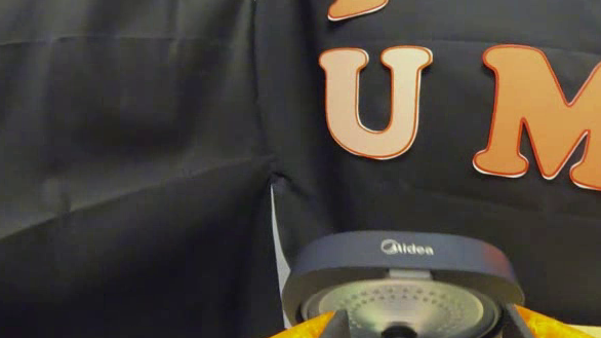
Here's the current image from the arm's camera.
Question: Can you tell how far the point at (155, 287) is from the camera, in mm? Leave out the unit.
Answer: 753

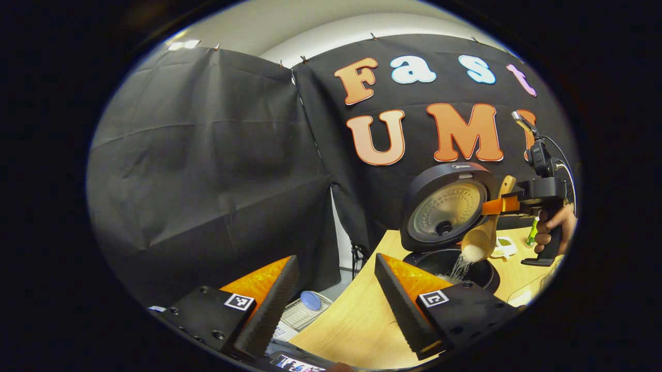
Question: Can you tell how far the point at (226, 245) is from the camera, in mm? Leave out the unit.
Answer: 476

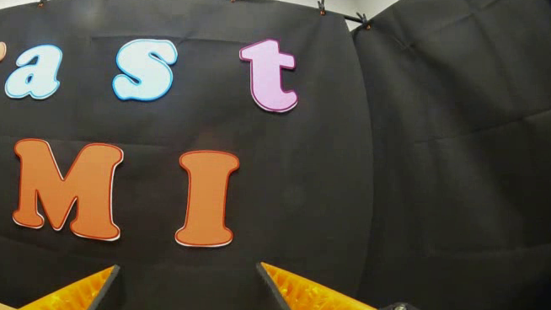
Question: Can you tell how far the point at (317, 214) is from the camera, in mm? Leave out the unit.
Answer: 846

